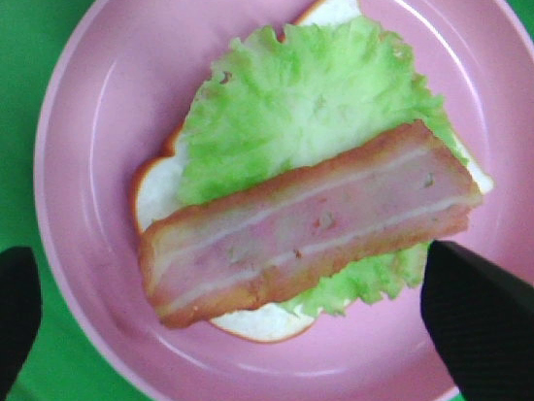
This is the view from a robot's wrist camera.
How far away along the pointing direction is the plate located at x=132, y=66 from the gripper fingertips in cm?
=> 9.5
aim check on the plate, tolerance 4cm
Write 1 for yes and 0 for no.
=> 0
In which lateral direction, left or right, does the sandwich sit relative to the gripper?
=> right
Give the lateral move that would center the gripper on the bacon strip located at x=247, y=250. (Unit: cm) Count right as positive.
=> 0.7
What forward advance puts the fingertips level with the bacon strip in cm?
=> 5.7
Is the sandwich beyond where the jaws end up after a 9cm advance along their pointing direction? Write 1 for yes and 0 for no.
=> 0
